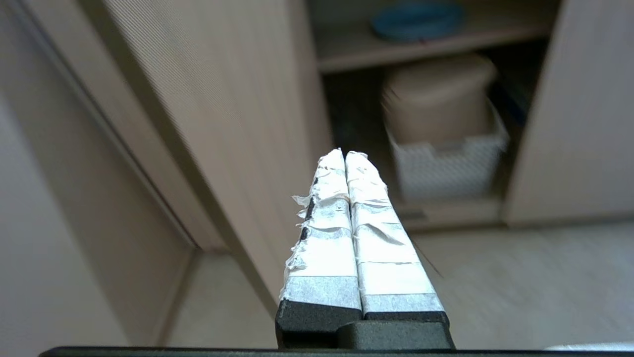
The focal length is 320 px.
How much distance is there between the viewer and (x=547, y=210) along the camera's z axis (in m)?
0.783

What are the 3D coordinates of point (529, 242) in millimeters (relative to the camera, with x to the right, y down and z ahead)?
(545, 154, 820)

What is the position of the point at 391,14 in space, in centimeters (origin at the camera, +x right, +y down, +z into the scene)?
(17.9, -41.2, 78.2)

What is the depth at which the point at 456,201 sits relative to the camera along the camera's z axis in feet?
2.731

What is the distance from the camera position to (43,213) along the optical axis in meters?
0.540

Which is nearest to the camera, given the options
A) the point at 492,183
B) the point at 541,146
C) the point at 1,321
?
the point at 1,321

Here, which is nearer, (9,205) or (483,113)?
(9,205)

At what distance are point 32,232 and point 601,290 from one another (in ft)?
3.685

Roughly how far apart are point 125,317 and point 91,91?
474 mm

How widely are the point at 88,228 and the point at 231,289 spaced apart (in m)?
0.381

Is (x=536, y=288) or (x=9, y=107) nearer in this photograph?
(x=9, y=107)

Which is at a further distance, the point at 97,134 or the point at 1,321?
the point at 97,134

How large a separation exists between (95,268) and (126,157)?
0.248 meters

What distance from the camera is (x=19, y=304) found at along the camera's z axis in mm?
490

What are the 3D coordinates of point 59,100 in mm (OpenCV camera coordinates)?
(-478, -152, 586)

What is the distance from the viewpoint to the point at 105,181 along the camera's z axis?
2.211ft

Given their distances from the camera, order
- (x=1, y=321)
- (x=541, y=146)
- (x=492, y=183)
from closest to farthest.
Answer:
(x=1, y=321) < (x=541, y=146) < (x=492, y=183)

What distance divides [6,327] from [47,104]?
36.4 cm

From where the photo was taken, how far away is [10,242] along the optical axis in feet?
1.596

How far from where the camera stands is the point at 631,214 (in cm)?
81.1

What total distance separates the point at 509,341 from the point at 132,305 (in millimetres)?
826

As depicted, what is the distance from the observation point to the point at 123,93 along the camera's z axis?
1.952ft

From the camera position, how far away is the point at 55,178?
1.855 ft
